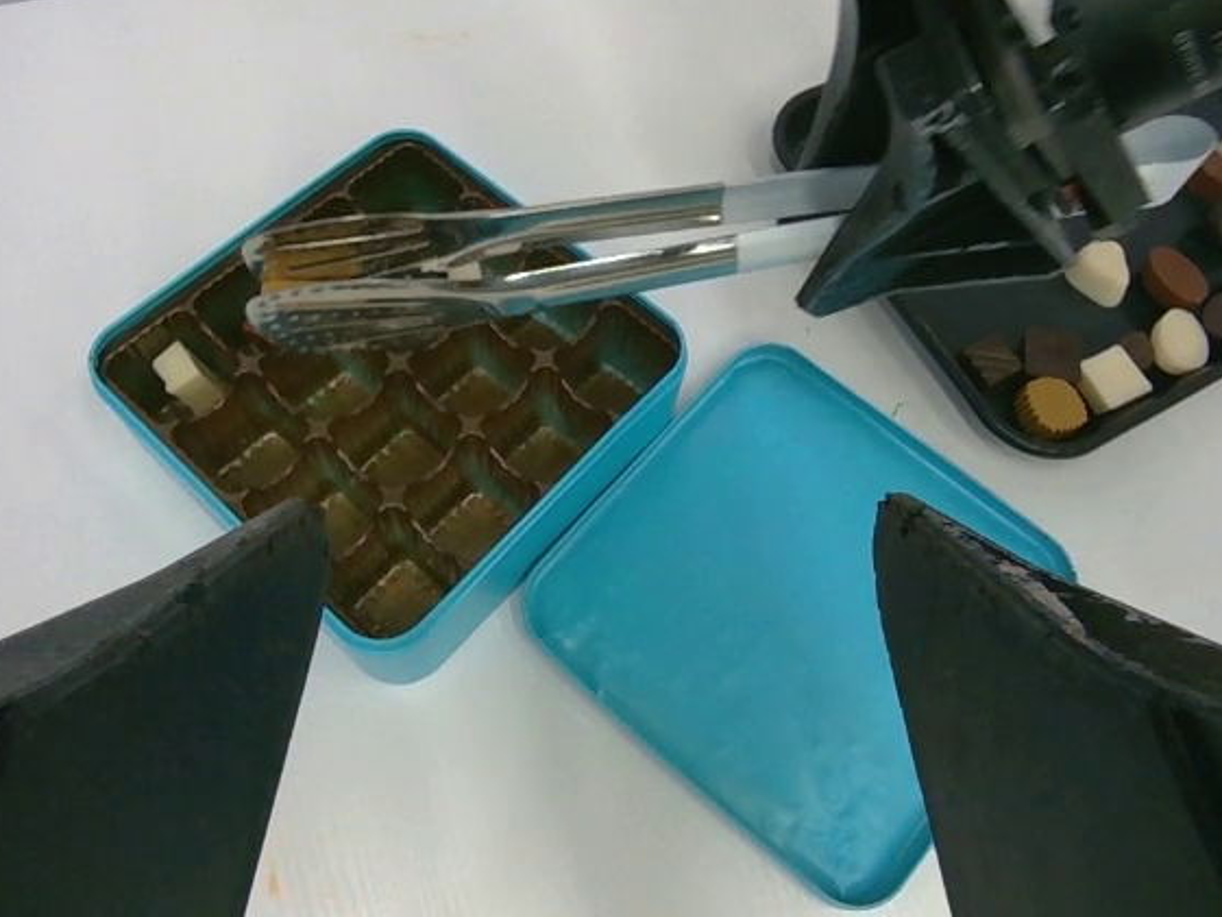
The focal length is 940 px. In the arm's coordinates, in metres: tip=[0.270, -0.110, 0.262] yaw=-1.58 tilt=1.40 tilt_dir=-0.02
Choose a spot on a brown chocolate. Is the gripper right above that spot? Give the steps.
Brown chocolate: pixel (1053, 349)
Where the gripper would land: (568, 764)
Gap right in the image ≈ 0.232 m
Gap up in the image ≈ 0.185 m
Image right, in the arm's axes = (cos(yaw), sin(yaw)) = (cos(-1.58), sin(-1.58)) = (-0.009, -1.000)
Image up, in the arm's axes = (-sin(yaw), cos(yaw)) = (1.000, -0.009)
Move = gap right × image right + gap up × image up = 0.232 × (-0.009, -1.000) + 0.185 × (1.000, -0.009) = (0.183, -0.234) m
Goal = tip + move = (0.270, -0.110) + (0.183, -0.234) = (0.453, -0.344) m
Distance to move = √(0.183² + (-0.234)²) = 0.297 m
Lined up (within 0.02 m)? 0.297 ≥ 0.02, so no
